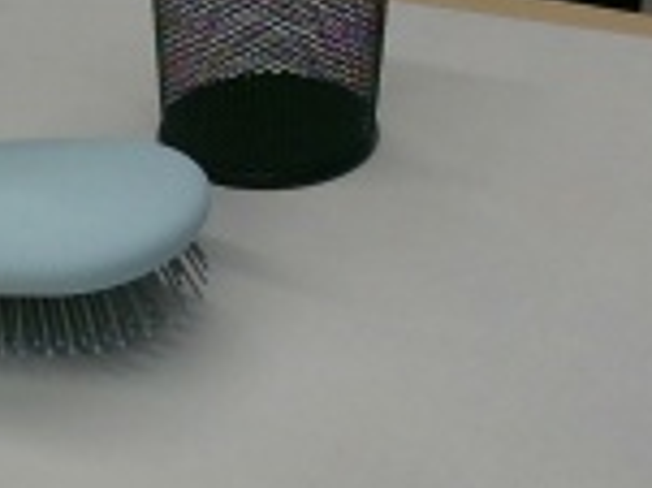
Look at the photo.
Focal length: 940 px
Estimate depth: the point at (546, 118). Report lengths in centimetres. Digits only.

38.1

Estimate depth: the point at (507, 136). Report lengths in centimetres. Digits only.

36.9

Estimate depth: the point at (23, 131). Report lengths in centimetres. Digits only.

36.6

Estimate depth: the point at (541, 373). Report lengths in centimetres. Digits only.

25.5

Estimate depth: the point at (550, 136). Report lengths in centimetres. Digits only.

36.9

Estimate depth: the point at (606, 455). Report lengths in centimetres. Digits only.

23.1

